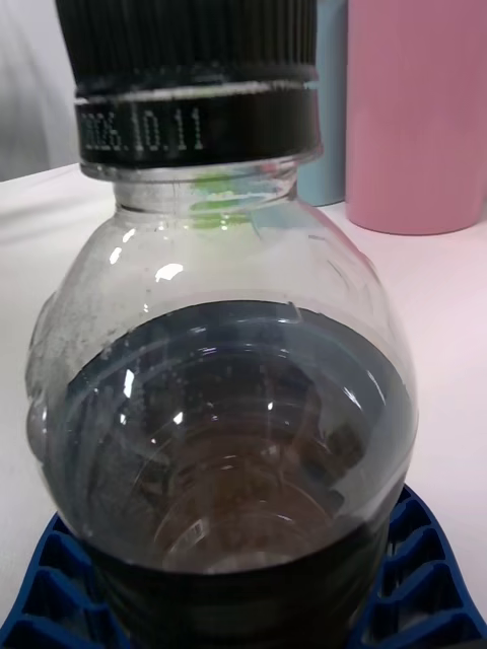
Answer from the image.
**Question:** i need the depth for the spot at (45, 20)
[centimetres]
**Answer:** ~110.1 centimetres

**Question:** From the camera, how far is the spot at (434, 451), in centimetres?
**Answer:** ~20.1 centimetres

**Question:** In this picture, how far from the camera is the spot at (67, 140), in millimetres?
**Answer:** ~1337 millimetres

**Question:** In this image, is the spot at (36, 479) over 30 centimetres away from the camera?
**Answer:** no

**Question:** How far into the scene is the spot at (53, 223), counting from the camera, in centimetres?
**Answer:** ~59.9 centimetres

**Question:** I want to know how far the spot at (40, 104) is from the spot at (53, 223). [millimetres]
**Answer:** ~1069 millimetres

